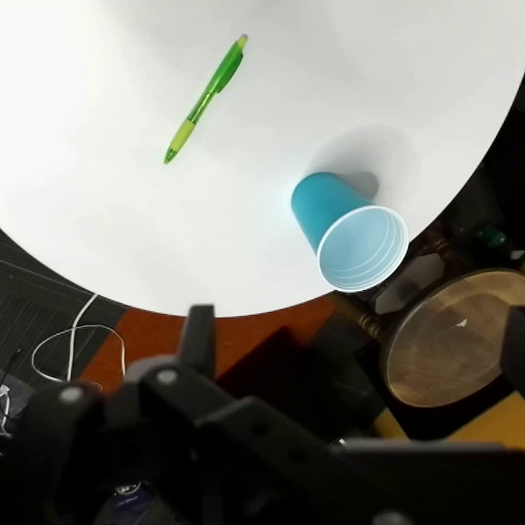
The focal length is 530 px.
Find the real distance, not the image one, between the cup at (355, 230) and the green pen at (228, 66). Give it in centimetres. -> 20.8
Please estimate the real-world length of the cup at (355, 230), taking its longest visible dimension. Give it in centimetres. -> 12.8
Could you tell me whether the cup at (355, 230) would fit into a gap 10cm wide? -> yes
What's the z-distance of the green pen at (228, 66) from the camera? Give it in centimetres. -> 49.4
Give me the depth of the cup at (355, 230). Give it in centimetres. -> 56.2
